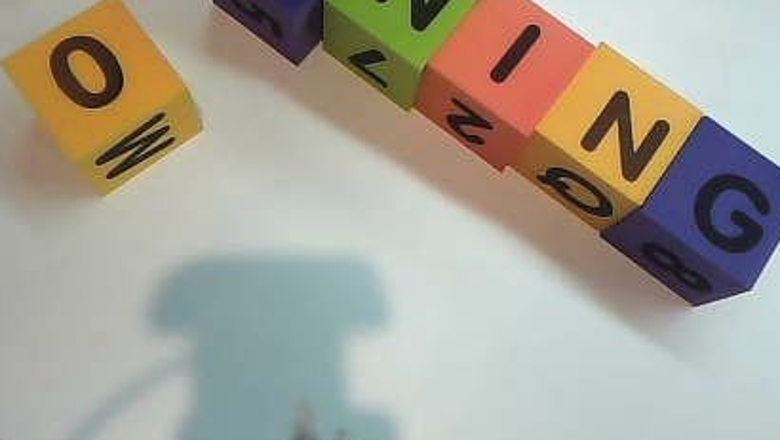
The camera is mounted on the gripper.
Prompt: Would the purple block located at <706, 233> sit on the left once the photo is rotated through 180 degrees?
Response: yes

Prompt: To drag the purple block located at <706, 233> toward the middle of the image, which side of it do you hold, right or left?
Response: left

